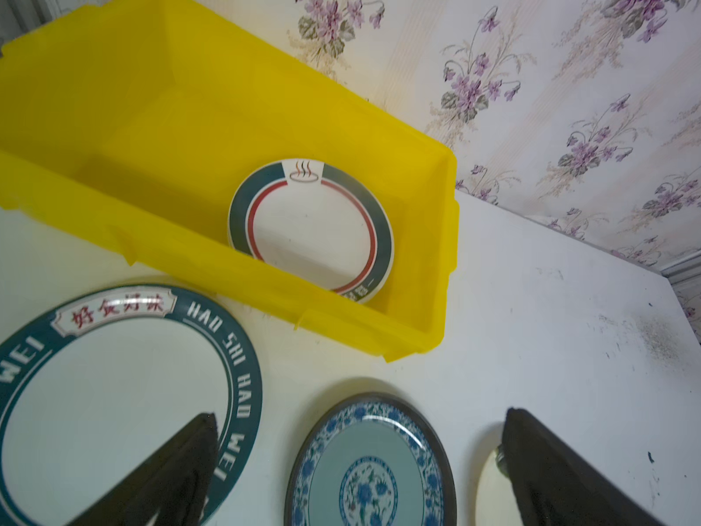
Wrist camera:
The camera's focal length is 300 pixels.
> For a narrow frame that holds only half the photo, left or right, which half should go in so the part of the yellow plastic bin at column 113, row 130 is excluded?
right
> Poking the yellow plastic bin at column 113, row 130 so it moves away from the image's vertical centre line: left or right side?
right
